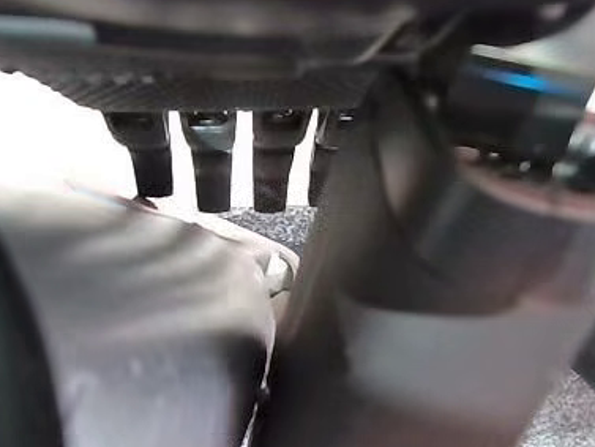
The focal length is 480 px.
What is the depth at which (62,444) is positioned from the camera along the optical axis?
0.193 ft

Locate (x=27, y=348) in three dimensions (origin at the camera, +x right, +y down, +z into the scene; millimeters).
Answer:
(-35, 16, 59)

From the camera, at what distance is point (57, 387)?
60 millimetres

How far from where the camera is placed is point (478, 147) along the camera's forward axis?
64mm

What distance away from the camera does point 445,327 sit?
76 mm

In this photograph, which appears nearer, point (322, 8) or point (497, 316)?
point (322, 8)

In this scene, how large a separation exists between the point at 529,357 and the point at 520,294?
0.042 feet

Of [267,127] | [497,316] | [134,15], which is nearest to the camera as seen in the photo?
[134,15]

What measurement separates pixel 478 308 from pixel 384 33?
42mm

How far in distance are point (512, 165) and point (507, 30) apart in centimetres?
1.6

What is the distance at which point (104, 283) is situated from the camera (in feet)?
0.26

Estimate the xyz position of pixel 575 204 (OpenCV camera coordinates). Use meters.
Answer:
(0.035, -0.002, 0.065)

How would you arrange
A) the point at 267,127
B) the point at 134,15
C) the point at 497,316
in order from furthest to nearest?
the point at 267,127 > the point at 497,316 > the point at 134,15

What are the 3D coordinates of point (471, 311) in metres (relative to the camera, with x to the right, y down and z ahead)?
(0.026, 0.013, 0.074)

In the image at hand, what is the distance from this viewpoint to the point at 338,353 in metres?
0.08

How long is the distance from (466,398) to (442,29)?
2.28 inches

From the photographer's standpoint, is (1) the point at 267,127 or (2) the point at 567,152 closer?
(2) the point at 567,152

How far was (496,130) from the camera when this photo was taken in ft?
0.20

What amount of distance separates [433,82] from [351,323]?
39mm

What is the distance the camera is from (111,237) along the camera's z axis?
91 mm

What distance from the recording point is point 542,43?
0.06m

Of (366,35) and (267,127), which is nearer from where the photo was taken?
(366,35)
